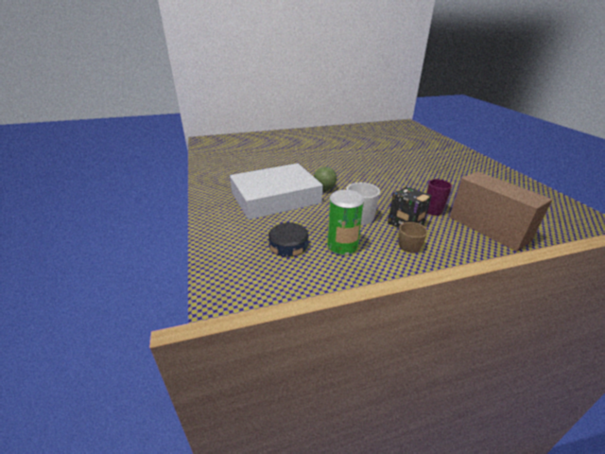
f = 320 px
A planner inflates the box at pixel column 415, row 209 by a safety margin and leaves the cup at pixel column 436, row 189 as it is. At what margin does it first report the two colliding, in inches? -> 2.0 inches
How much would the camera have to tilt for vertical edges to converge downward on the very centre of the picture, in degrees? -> 56 degrees
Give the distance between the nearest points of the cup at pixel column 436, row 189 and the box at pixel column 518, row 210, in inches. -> 0.6 inches
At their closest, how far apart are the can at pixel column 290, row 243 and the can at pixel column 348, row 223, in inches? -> 1.6 inches
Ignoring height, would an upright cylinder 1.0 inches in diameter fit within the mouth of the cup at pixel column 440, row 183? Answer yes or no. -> yes
